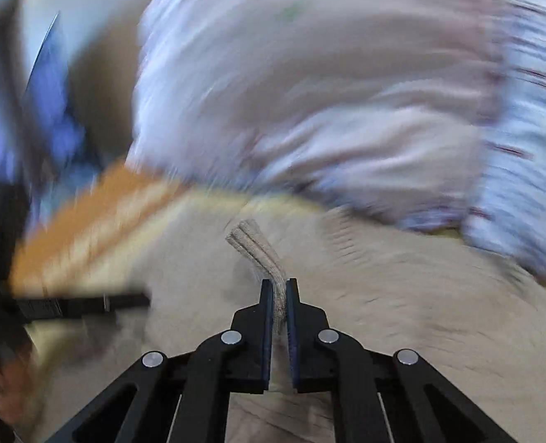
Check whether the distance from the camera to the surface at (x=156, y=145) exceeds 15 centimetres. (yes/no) yes
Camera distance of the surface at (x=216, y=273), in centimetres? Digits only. 21.1
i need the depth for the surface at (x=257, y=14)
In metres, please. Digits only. 0.184
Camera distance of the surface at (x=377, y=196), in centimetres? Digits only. 22.6
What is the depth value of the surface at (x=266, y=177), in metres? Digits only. 0.287
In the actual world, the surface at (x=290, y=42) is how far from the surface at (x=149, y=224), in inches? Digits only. 10.4
